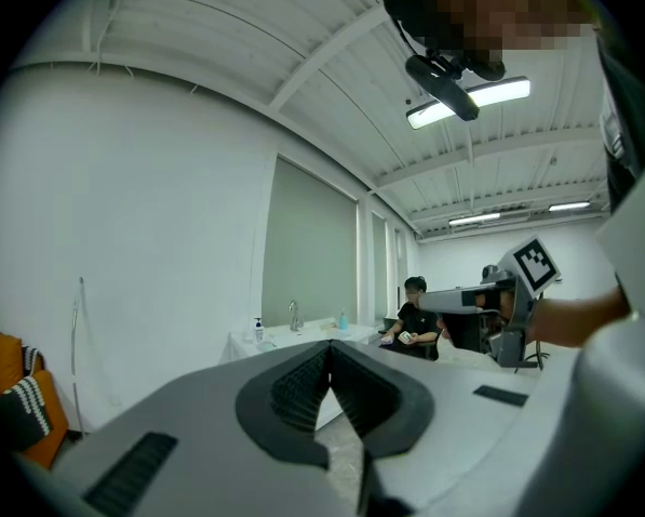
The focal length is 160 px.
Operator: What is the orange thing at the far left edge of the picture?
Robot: It looks like an orange seat with a cushion on it.
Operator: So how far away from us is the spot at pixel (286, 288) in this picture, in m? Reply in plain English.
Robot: The spot at pixel (286, 288) lies at roughly 1.59 meters from the camera.
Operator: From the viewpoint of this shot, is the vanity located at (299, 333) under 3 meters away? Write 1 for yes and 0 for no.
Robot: 1
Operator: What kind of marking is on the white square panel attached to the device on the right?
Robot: It has a black-and-white blocky square marker, similar to a simple QR code.
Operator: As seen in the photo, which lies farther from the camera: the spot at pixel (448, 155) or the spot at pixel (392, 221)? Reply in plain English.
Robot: Depth comparison of the spot at pixel (448, 155) and the spot at pixel (392, 221): the farther is the spot at pixel (392, 221).
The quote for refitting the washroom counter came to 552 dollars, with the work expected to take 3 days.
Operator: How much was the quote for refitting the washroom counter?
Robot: 552 dollars
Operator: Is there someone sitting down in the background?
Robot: Yes, a person in dark clothes is sitting in the background.
